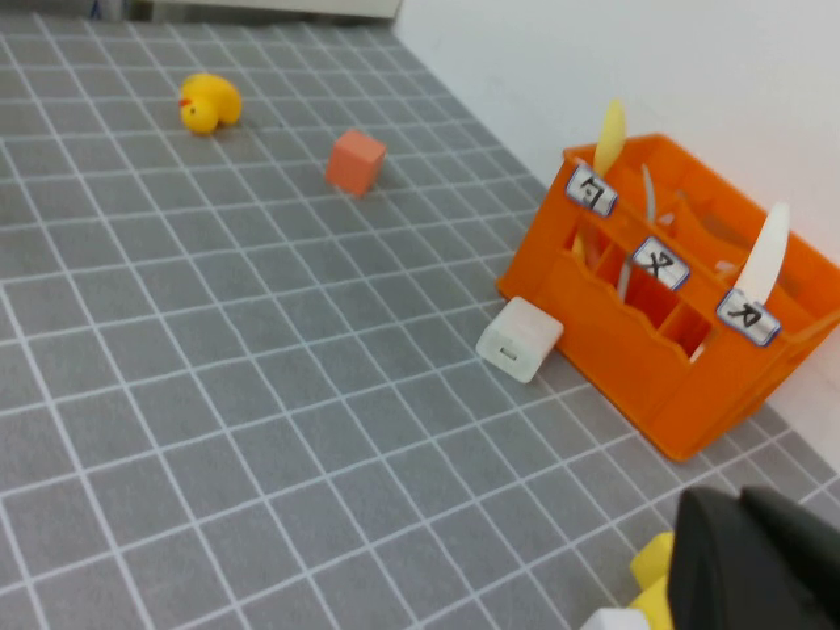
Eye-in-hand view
### Taking the yellow duck as the fixed target, in which direction, right or left, must the white cube at pixel 523,334 travel within the frame?
left

### Is the yellow duck narrow enough to fit between gripper fingers that open to 10 cm? Yes or no?
yes

### Quick check: is the orange cube at pixel 357,158 too wide for fingers that open to 2 cm? Yes or no?
yes

### Looking at the gripper camera image, is the white cube at pixel 523,334 wider than 2 cm? Yes or no?
yes

### To put the orange cube at pixel 357,158 where the yellow duck is, should it go right or left in the photo?
left

### On screen, must the yellow duck move down or up to reach the white cube at pixel 523,334?
down

